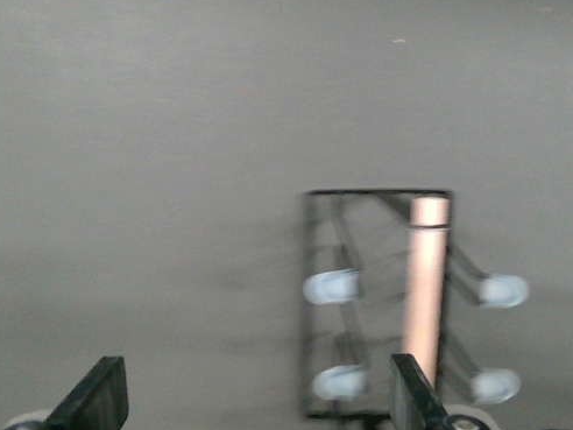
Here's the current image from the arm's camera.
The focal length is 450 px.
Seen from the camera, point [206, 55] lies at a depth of 41.0 centimeters.
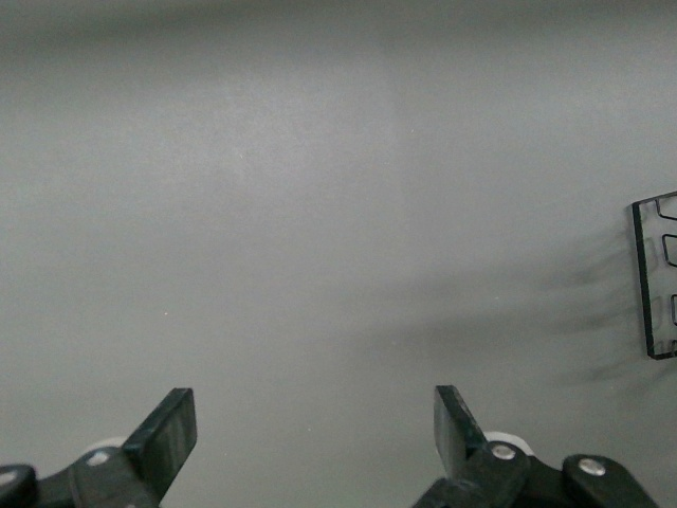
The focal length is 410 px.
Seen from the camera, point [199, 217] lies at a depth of 56.6 centimeters.
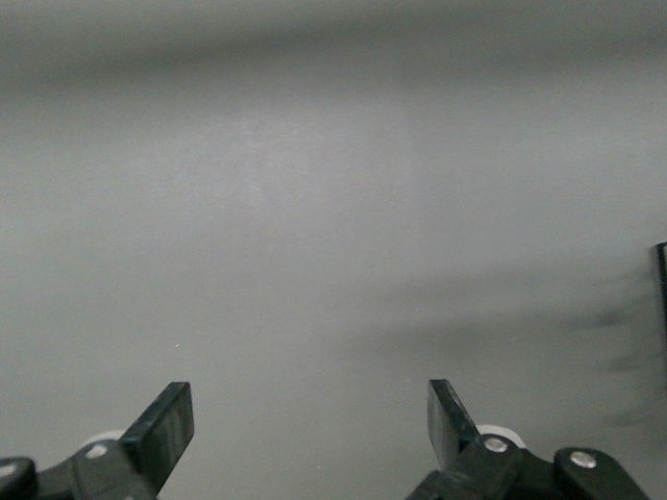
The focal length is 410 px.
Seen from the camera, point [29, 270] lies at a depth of 57.0 centimeters.
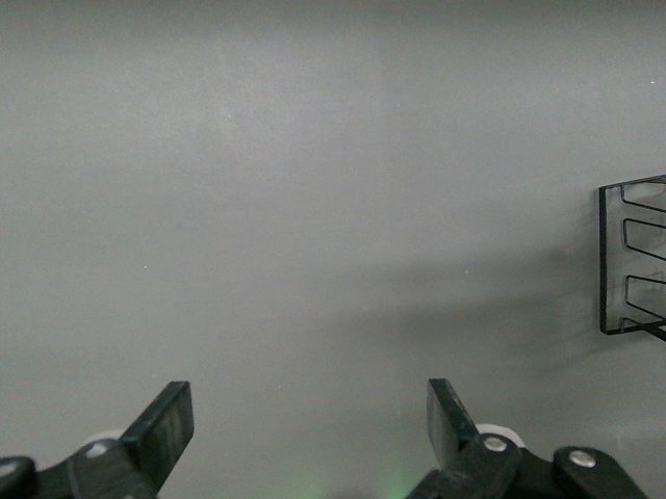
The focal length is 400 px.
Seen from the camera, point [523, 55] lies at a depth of 53.5 centimeters.
